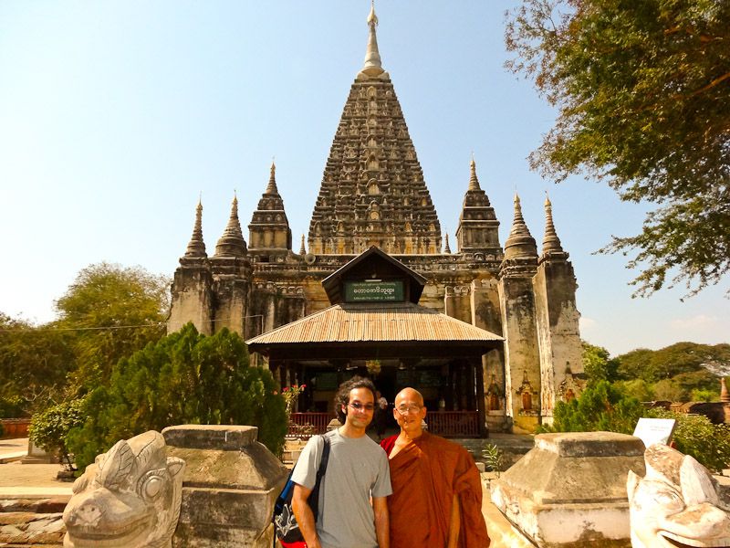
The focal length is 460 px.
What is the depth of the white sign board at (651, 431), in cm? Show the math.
Edges: (633, 433), (673, 432)
Real span ≈ 30.5 cm
Span in the image = √((673 − 633)² + (433 − 432)²) = 40 px
Depth = focal length × real span ÷ span in the image = 460 × 30.5 ÷ 40 = 350.8 cm
